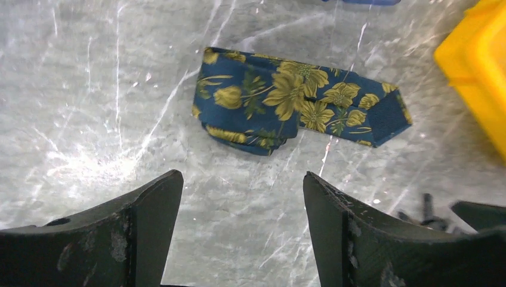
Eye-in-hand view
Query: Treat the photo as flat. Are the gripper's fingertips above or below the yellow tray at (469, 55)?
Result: below
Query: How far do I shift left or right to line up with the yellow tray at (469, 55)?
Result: 20.1 centimeters right
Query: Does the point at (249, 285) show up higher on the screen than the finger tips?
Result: no
